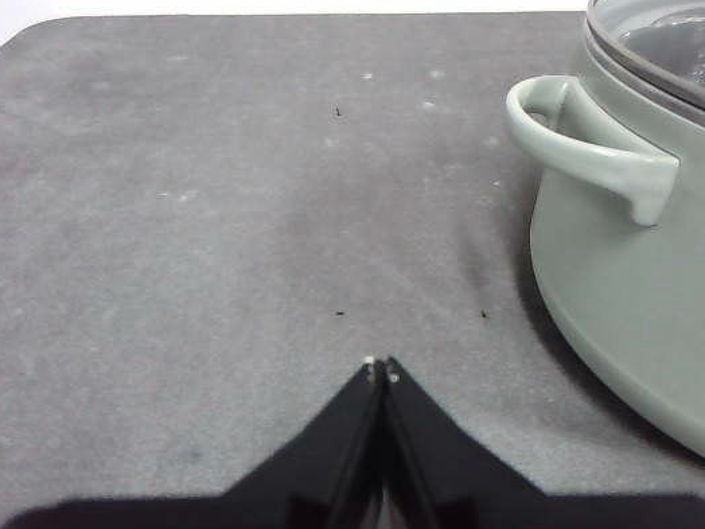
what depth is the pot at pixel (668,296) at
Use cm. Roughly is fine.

Maybe 20 cm.

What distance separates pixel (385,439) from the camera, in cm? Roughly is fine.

It's 11 cm away.

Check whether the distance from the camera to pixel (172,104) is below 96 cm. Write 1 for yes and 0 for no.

1

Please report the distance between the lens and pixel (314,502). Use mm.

It's 69 mm away.

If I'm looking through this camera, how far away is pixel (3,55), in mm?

Close to 617 mm.

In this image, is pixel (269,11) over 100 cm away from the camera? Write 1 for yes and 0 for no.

0

